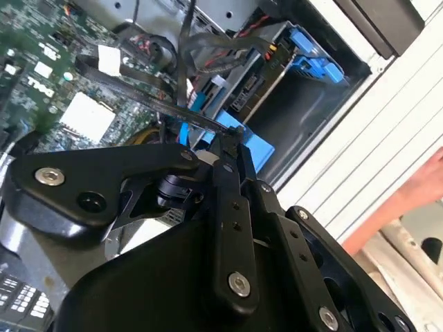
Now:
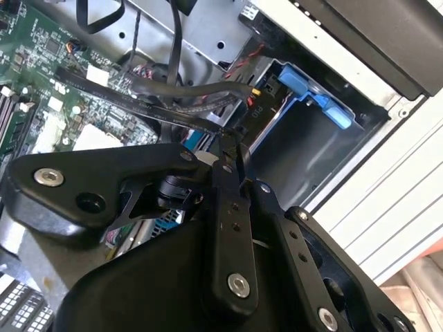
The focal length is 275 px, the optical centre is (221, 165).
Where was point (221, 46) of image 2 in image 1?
[229, 16]
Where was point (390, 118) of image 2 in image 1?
[371, 73]
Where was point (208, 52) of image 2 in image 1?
[217, 20]
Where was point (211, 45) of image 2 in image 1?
[220, 15]
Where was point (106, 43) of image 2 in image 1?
[102, 10]
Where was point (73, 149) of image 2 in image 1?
[61, 119]
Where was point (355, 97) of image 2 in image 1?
[347, 55]
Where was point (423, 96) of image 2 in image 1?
[394, 56]
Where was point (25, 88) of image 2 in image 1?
[10, 50]
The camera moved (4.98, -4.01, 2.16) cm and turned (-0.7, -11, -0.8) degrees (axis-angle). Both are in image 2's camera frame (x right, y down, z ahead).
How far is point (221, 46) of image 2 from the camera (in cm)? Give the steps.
In image 1: (229, 16)
Lens distortion: small
Without the rotation = (229, 16) rotated by (0.7, 11, 0.8) degrees = (285, 8)
Shift in x = 285 - 221 = 64 px
Pixels from centre = 285 - 221 = 64 px
Depth = (focal length × move right - pixels from centre × move ahead) / shift = (275 × 4.98 - 64 × 2.16) / 64 = (1369.5 - 138.24) / 64 = 1231.26 / 64 = 19.2 cm
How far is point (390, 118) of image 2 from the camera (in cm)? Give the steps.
In image 1: (371, 73)
Lens distortion: small
Without the rotation = (371, 73) rotated by (0.7, 11, 0.8) degrees = (451, 59)
Shift in x = 451 - 390 = 61 px
Pixels from centre = 451 - 221 = 230 px
Depth = (focal length × move right - pixels from centre × move ahead) / shift = (275 × 4.98 - 230 × 2.16) / 61 = (1369.5 - 496.8) / 61 = 872.7 / 61 = 14.3 cm
